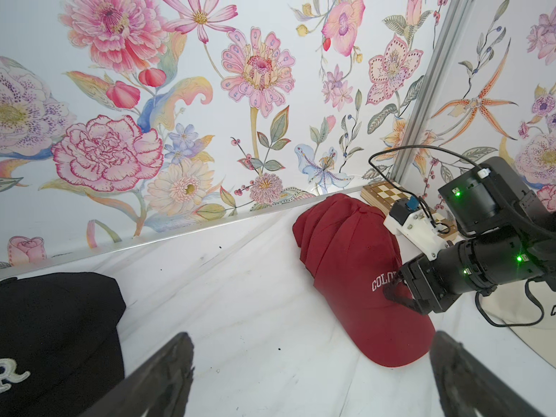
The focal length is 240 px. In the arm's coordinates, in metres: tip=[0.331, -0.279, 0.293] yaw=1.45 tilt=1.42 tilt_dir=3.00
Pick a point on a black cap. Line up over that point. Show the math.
Black cap: at (44, 321)
Spot straight below the gripper: below the image
Offset right in the image ≈ -0.282 m
Offset up in the image ≈ 0.105 m
Image right, in the arm's axes = (cos(yaw), sin(yaw)) = (cos(1.45), sin(1.45)) = (0.121, 0.993)
Image up, in the arm's axes = (-sin(yaw), cos(yaw)) = (-0.993, 0.121)
Move = offset right × image right + offset up × image up = -0.282 × (0.121, 0.993) + 0.105 × (-0.993, 0.121) = (-0.138, -0.267) m
Goal = tip + move = (0.331, -0.279) + (-0.138, -0.267) = (0.193, -0.546) m
Length of the move = √((-0.138)² + (-0.267)²) = 0.301 m
Lined up already (within 0.02 m)? 0.301 ≥ 0.02, so no
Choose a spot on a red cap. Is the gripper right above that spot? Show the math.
Red cap: at (350, 248)
Spot straight below the gripper: below the image
Offset right in the image ≈ 0.082 m
Offset up in the image ≈ 0.227 m
Image right, in the arm's axes = (cos(yaw), sin(yaw)) = (cos(1.45), sin(1.45)) = (0.121, 0.993)
Image up, in the arm's axes = (-sin(yaw), cos(yaw)) = (-0.993, 0.121)
Move = offset right × image right + offset up × image up = 0.082 × (0.121, 0.993) + 0.227 × (-0.993, 0.121) = (-0.215, 0.109) m
Goal = tip + move = (0.331, -0.279) + (-0.215, 0.109) = (0.116, -0.170) m
Length of the move = √((-0.215)² + 0.109²) = 0.241 m
Lined up (within 0.02 m)? 0.241 ≥ 0.02, so no
